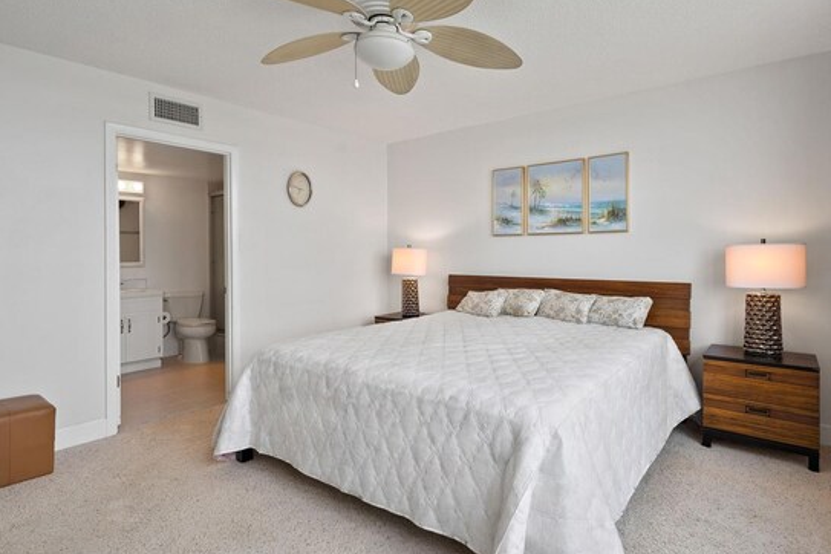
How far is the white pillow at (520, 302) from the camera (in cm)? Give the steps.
Opposite edges: (503, 302), (540, 303)
Real size ≈ 29.8 cm
Apparent size = √((540 − 503)² + (303 − 302)²) = 37 px
Focal length ≈ 470 px
Depth = focal length × real size ÷ apparent size = 470 × 29.8 ÷ 37 = 378.5 cm
